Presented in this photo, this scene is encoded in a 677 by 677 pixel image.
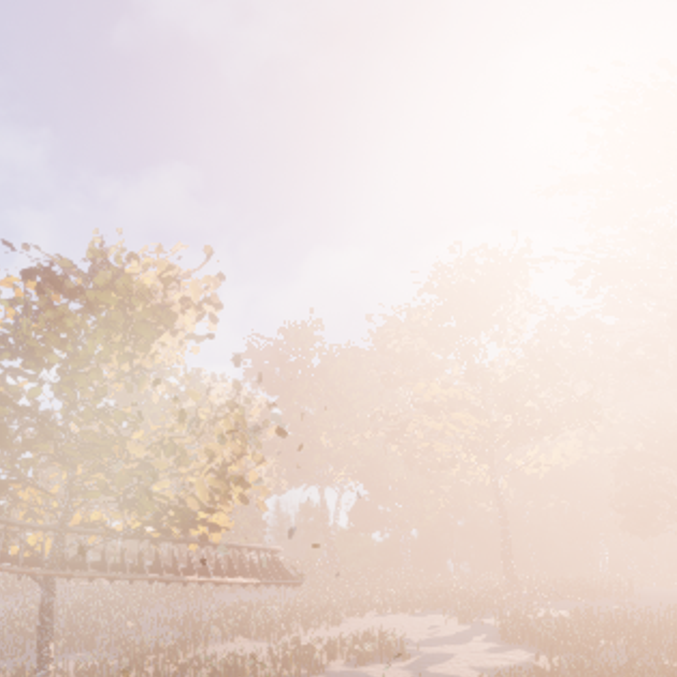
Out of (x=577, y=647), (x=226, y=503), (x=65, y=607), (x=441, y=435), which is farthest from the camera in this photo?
(x=65, y=607)

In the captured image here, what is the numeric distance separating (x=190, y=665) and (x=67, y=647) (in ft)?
46.0

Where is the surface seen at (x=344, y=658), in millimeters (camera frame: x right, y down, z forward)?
(242, 17000, 37792)

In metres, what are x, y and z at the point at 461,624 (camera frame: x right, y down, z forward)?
(7.51, 17.70, 44.35)

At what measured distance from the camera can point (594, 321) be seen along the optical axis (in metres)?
53.7

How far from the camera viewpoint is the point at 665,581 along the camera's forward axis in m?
76.5

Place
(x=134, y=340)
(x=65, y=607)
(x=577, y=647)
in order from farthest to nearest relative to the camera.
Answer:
(x=65, y=607)
(x=577, y=647)
(x=134, y=340)

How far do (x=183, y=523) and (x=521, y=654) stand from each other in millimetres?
19314

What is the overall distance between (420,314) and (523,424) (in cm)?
1193

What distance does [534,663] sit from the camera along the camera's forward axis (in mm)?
34895

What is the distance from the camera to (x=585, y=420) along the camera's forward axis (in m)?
50.1

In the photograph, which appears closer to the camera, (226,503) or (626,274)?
(226,503)

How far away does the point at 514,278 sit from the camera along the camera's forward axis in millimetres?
56070

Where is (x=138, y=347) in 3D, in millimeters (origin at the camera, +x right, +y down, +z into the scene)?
(-8898, 334, 30101)

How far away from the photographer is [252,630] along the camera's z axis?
4535cm

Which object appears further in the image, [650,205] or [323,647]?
[650,205]

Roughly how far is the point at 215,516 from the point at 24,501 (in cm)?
864

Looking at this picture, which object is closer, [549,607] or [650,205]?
[549,607]

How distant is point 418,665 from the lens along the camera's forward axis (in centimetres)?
3525

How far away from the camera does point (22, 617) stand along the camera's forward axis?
49306 mm

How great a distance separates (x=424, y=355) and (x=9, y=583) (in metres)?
47.7

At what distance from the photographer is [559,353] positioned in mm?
51777

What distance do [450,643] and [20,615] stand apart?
99.4 ft
